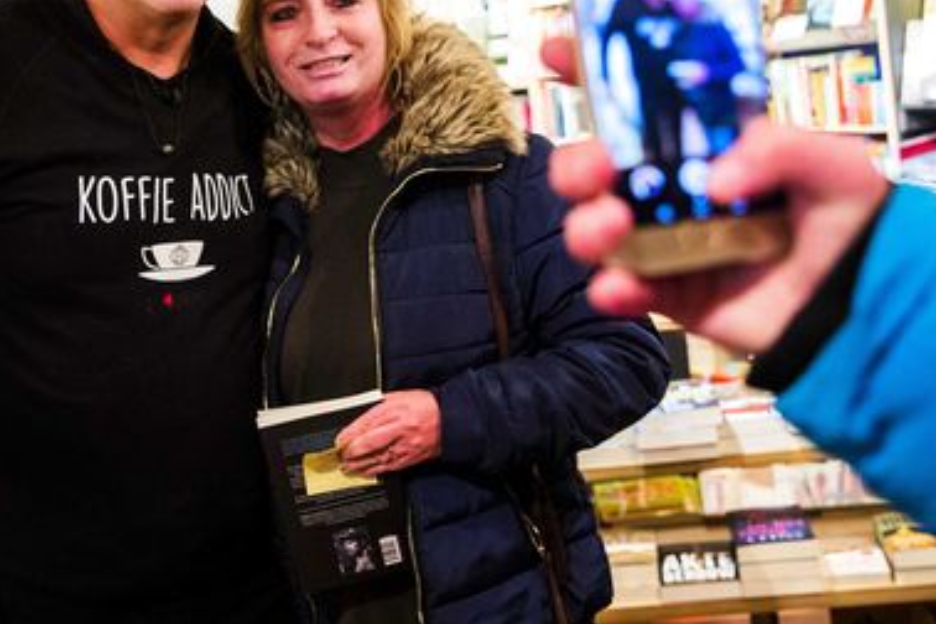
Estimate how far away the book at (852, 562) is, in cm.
289.3
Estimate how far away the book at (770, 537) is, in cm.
295.5
